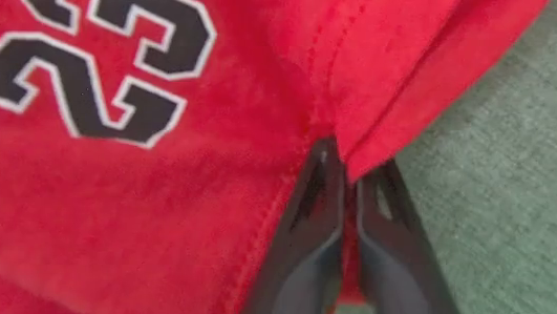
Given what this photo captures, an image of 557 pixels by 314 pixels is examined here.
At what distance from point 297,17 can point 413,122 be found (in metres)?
0.031

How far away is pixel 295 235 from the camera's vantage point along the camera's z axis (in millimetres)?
80

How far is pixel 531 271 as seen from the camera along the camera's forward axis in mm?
102

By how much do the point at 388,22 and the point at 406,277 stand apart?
0.164ft

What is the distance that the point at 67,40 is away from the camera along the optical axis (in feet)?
0.339

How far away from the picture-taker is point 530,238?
0.102 meters

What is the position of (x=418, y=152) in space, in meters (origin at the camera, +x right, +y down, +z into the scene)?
(0.028, -0.001, 0.102)

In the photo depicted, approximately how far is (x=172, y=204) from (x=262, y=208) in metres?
0.017

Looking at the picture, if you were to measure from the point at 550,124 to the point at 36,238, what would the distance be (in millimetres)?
102

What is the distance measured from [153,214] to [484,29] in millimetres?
74

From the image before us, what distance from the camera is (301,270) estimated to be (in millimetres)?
74

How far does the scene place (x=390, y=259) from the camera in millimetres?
73

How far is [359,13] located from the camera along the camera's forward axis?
98 millimetres

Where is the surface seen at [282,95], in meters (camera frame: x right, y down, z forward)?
(0.001, -0.012, 0.104)

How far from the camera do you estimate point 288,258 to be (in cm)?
7.6

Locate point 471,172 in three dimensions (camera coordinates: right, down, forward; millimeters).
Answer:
(39, 3, 102)

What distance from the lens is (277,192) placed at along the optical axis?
0.344ft

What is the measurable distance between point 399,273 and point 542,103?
0.174 feet
